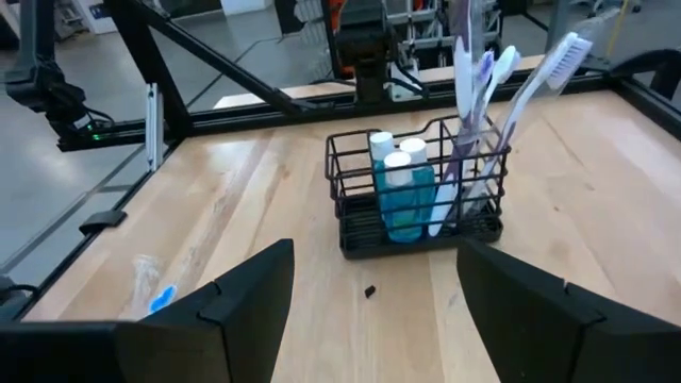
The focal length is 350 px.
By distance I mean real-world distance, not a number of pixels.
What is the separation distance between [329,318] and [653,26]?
384.2 centimetres

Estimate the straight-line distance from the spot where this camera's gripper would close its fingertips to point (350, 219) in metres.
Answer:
0.26

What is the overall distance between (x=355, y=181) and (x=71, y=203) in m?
2.36

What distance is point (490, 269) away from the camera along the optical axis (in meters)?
0.09

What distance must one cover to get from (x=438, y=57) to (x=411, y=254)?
6.864ft

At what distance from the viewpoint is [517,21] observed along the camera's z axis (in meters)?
3.25

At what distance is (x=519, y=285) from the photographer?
0.242ft

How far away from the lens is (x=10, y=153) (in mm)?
2922

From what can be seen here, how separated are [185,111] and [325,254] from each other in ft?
1.45

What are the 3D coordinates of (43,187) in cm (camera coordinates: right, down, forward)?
(-206.3, -3.4, 233.6)

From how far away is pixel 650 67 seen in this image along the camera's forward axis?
500mm

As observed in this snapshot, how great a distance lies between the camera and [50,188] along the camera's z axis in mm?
2305

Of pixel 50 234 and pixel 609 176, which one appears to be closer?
pixel 609 176

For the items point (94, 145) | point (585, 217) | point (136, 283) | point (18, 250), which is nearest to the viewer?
point (585, 217)

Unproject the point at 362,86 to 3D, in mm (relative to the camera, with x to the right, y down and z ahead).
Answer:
(33, -176, 569)

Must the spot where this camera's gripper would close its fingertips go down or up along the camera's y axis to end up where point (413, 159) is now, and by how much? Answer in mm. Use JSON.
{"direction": "up", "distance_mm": 47}

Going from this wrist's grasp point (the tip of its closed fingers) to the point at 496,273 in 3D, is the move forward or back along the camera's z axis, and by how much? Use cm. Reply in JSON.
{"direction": "back", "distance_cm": 2.6}

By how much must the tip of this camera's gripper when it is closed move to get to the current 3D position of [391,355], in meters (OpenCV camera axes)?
(0.027, 0.106, 0.151)

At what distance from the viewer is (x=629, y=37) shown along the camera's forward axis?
268.1 cm

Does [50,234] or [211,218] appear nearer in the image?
[211,218]

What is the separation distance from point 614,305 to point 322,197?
37.6 centimetres

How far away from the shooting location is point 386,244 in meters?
0.33

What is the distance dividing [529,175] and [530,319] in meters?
0.38

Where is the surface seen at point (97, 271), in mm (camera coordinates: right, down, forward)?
(-283, 91, 392)

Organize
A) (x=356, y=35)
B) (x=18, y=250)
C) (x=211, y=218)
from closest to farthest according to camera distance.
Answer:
(x=211, y=218) < (x=356, y=35) < (x=18, y=250)

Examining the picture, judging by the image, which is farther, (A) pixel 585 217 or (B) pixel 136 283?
(B) pixel 136 283

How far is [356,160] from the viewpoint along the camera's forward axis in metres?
0.48
